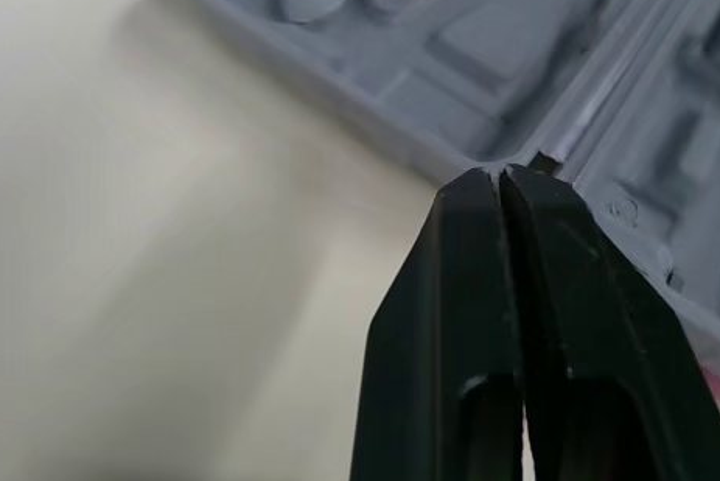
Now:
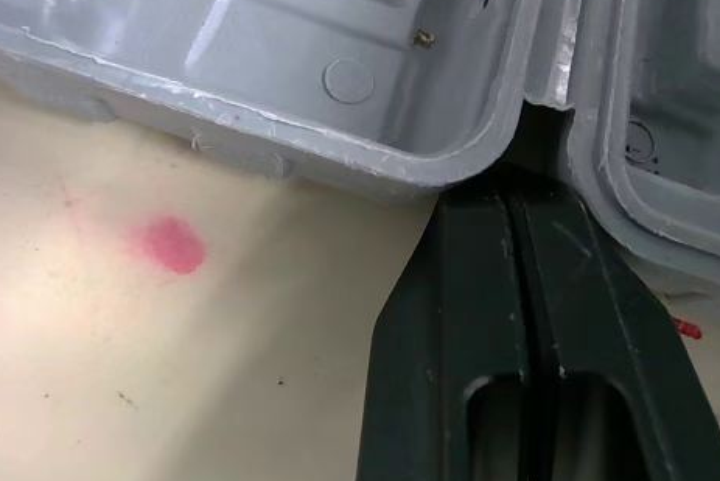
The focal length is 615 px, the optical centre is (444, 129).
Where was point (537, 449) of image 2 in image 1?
on the gripper
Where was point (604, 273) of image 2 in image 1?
on the gripper
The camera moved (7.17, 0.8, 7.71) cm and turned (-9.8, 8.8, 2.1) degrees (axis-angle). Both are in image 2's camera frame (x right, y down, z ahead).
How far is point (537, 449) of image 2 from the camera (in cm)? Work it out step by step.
Match in image 1: it moves with the camera, so can't triangulate
Depth: about 6.1 cm
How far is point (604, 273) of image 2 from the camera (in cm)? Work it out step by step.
Match in image 1: it moves with the camera, so can't triangulate
Depth: about 6.6 cm
